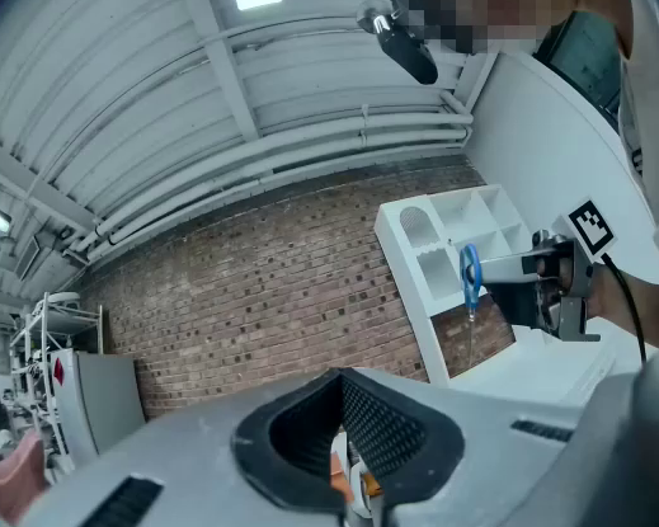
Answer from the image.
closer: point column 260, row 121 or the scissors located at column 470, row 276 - The scissors located at column 470, row 276
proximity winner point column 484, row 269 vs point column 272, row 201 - Point column 484, row 269
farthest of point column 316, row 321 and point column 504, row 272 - Point column 316, row 321
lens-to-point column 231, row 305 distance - 121.8 centimetres
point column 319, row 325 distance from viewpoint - 114.9 centimetres
